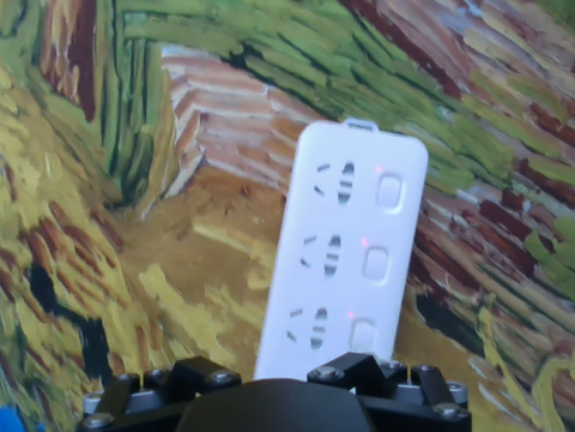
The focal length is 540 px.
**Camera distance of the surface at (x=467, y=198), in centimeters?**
33.4 cm from the camera.

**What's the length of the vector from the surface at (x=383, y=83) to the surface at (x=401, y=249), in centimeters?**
About 10.2 cm.

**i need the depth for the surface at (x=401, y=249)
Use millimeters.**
Depth: 304 mm.

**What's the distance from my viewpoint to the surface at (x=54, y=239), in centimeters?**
It's roughly 32.1 cm from the lens.

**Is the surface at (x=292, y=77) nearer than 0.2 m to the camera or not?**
no

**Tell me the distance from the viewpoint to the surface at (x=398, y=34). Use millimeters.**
328 mm from the camera.

